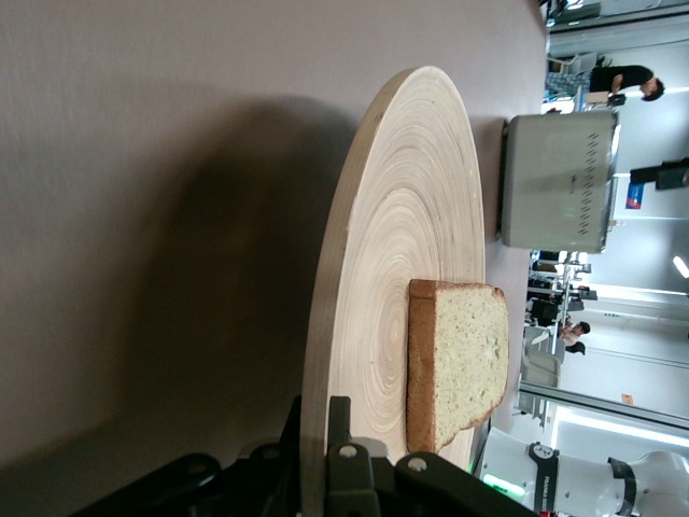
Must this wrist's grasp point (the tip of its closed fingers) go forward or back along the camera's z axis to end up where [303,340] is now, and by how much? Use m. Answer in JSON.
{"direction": "forward", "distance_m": 0.078}

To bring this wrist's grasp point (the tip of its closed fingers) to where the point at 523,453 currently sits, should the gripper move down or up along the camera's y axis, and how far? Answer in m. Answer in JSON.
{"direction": "down", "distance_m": 0.324}

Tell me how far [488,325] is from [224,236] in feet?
0.780

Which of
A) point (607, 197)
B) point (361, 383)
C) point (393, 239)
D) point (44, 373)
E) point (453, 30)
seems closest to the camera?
point (44, 373)

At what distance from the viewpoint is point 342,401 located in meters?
0.155

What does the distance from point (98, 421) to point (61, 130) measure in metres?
0.096

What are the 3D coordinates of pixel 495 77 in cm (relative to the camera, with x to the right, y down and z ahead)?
(23.3, -29.4, 65.4)

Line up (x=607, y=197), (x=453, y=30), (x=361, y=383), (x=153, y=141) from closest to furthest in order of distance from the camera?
(x=153, y=141), (x=361, y=383), (x=453, y=30), (x=607, y=197)

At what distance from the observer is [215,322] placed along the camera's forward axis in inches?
7.24

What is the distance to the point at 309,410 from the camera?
12.1 cm

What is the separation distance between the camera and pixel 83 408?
13.7cm

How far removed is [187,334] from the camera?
172 mm

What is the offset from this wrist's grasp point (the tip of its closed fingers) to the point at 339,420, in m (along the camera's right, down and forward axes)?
(0.008, -0.009, -0.025)

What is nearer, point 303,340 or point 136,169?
point 136,169

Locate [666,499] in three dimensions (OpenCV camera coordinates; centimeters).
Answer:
(55.3, 40.9, 72.0)

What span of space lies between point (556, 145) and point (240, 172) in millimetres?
675

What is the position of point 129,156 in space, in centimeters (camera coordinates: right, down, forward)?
(-7.6, -3.7, 14.4)

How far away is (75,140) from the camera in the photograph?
12.8 cm

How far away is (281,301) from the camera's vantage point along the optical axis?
0.221 metres

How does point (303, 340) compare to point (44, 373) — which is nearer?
point (44, 373)

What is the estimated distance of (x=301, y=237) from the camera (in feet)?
0.766

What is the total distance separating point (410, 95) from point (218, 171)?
99 mm

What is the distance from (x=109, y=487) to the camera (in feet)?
0.483

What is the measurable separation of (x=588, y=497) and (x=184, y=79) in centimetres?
93.3

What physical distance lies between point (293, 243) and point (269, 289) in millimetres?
30

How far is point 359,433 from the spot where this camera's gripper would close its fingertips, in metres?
0.050
